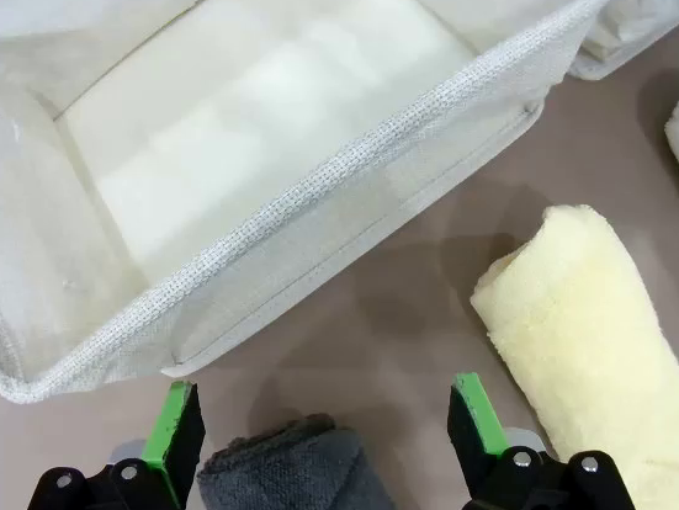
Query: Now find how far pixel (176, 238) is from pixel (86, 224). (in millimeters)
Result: 56
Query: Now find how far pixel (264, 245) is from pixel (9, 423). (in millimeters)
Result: 284
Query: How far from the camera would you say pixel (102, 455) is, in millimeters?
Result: 241
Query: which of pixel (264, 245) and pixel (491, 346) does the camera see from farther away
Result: pixel (491, 346)
